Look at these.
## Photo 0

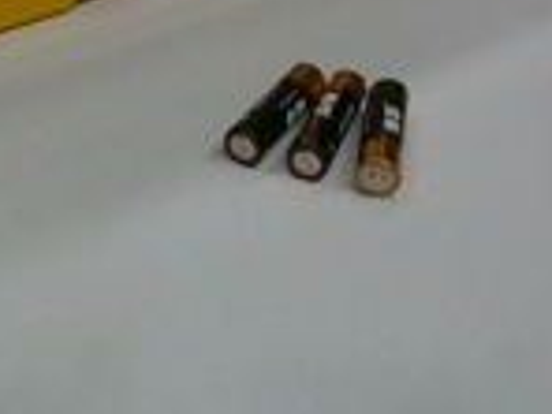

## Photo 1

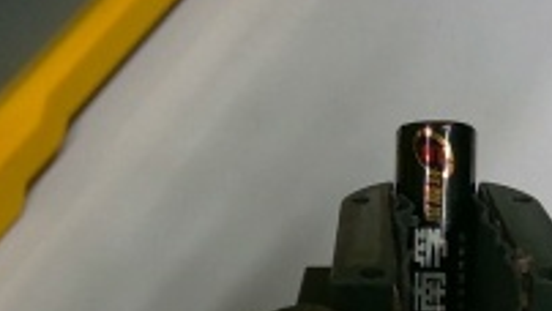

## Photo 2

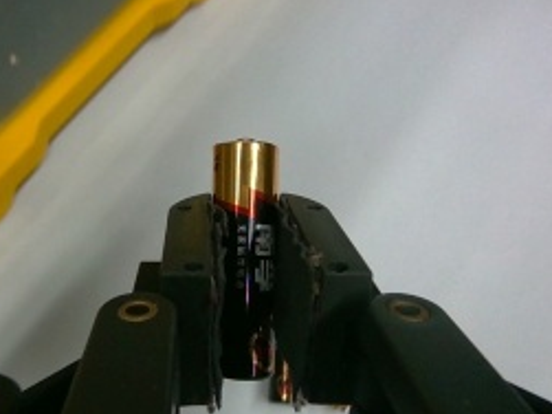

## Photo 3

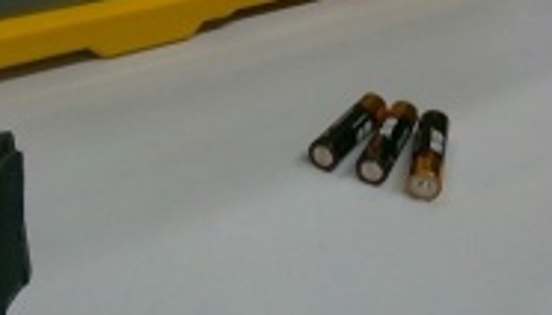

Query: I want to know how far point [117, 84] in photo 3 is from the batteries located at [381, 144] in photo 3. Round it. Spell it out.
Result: Thirteen centimetres.
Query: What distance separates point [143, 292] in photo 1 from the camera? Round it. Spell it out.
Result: Twenty centimetres.
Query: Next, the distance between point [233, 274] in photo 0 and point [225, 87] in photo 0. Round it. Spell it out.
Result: Nine centimetres.
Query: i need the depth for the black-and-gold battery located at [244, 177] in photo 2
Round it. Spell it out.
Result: Nine centimetres.
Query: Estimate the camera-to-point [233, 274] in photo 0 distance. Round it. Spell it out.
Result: Twenty-three centimetres.
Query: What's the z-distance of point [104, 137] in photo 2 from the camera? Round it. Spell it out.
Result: Twenty-one centimetres.
